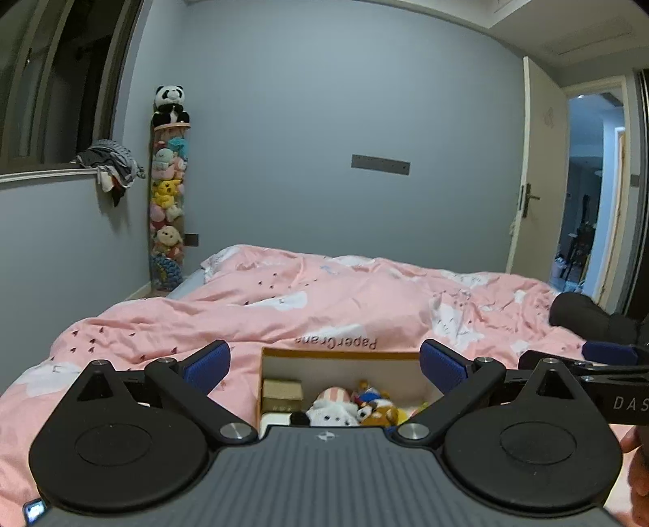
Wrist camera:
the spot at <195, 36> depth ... 1.63 meters
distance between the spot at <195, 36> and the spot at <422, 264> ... 2.52 meters
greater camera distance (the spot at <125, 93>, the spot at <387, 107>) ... the spot at <387, 107>
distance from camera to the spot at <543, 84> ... 1.57 meters
